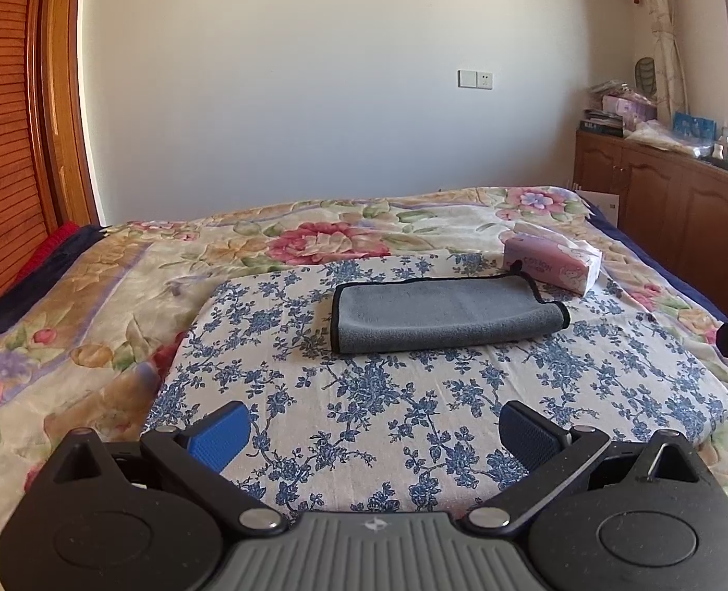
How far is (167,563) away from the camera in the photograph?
43 mm

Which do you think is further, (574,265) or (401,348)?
(574,265)

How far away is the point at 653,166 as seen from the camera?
45.76 inches

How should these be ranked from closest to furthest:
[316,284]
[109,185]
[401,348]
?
[401,348], [316,284], [109,185]

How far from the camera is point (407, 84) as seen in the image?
5.092 ft

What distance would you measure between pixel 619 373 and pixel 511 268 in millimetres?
269

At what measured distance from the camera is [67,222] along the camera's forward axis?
0.771 metres

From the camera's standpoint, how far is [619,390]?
340 millimetres

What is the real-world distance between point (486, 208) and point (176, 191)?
1.440 metres

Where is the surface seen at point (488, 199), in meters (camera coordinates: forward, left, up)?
(1.032, -0.348, 0.272)

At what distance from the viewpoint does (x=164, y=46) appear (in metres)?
1.332

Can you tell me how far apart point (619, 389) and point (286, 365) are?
36.9cm

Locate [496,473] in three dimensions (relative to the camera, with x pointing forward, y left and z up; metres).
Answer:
(0.273, -0.105, -0.141)

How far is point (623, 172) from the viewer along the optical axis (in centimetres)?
135.9

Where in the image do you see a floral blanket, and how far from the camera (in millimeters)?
(60,318), 521 millimeters

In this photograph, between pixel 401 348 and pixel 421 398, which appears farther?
pixel 401 348

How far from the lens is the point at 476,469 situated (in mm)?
279

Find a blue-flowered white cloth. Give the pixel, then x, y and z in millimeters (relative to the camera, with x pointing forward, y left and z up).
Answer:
(374, 397), at (367, -10, -98)

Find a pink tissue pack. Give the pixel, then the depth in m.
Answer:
(554,261), 0.550 m

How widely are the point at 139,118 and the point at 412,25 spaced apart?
132.0 cm
